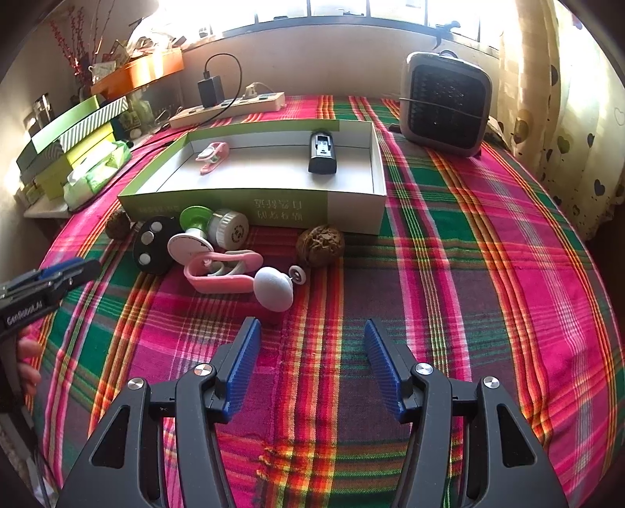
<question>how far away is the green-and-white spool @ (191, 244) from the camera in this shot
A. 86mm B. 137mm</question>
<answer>B</answer>
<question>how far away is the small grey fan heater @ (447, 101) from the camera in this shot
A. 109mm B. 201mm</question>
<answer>B</answer>
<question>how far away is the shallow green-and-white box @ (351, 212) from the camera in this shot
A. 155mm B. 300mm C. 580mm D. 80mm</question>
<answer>A</answer>
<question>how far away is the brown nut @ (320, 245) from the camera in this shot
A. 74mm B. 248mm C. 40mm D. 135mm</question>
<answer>D</answer>
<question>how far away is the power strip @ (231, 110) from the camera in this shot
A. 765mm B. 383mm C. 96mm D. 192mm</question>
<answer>B</answer>
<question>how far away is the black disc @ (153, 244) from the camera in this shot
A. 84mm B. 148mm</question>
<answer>B</answer>
